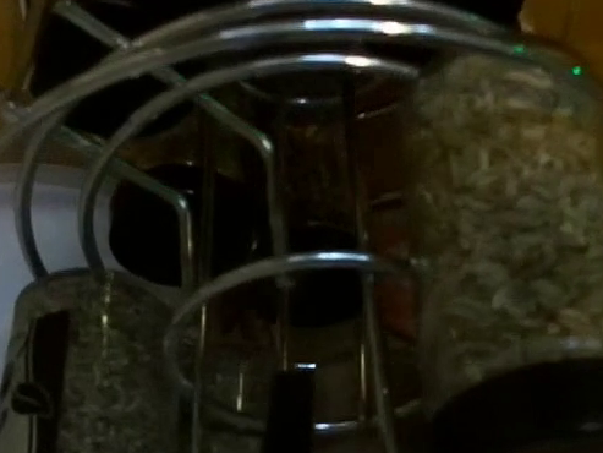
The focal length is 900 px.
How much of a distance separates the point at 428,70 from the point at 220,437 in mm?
94

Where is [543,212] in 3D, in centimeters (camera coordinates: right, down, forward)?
(3.9, -0.2, 14.2)

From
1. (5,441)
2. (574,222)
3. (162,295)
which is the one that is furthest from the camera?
(162,295)

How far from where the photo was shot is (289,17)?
17.4 cm

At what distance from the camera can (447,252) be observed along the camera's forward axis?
145 millimetres

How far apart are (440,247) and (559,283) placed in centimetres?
2.2

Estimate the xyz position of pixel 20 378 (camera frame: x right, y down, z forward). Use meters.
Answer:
(-0.059, 0.032, 0.188)

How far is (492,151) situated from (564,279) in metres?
0.029

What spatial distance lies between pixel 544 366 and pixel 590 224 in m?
0.028

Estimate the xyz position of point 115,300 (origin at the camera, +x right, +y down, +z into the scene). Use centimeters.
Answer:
(-4.1, 1.7, 20.0)

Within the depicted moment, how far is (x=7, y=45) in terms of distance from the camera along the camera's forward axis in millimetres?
338

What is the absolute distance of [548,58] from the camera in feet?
0.523

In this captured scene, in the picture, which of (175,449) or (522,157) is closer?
(522,157)

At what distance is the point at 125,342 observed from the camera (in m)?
0.194

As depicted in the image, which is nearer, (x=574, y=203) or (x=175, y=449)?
(x=574, y=203)

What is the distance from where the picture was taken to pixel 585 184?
5.72 inches

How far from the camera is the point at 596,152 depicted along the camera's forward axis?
0.152 meters

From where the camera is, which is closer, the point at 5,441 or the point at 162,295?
the point at 5,441

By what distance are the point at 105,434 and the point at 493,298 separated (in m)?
0.087

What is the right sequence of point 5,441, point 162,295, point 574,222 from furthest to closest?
1. point 162,295
2. point 5,441
3. point 574,222

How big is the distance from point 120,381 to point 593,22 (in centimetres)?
24.5

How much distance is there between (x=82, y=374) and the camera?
0.187 metres

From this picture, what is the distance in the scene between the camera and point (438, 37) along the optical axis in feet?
0.537
